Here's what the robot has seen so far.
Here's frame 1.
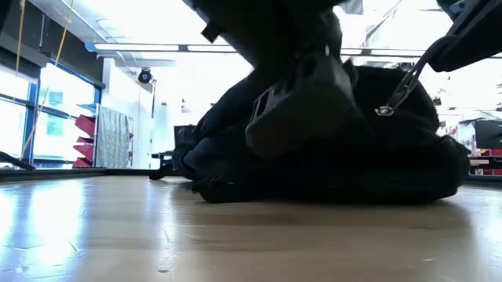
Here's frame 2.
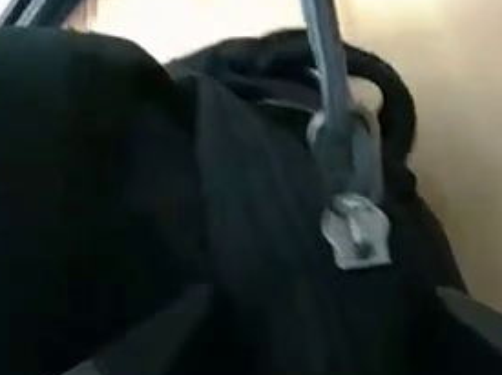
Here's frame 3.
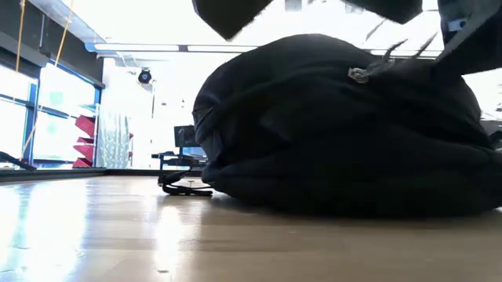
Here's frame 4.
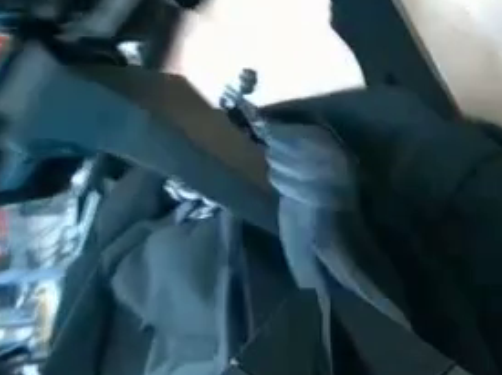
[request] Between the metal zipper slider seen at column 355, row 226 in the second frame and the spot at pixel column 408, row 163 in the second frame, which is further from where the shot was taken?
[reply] The spot at pixel column 408, row 163 in the second frame.
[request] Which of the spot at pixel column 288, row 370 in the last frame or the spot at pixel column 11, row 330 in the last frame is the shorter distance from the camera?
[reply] The spot at pixel column 288, row 370 in the last frame.
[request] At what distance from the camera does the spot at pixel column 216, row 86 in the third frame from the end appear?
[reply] 4.7 in.
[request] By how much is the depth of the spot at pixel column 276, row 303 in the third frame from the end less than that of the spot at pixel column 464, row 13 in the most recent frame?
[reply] 4.8 in.
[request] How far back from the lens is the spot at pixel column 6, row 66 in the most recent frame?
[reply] 5.9 in.
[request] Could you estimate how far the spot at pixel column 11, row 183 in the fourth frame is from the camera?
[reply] 6.8 in.
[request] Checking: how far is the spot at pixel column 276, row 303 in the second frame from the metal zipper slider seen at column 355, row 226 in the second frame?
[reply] 0.7 in.
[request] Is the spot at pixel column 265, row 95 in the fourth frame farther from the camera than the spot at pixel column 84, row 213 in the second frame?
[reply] Yes.
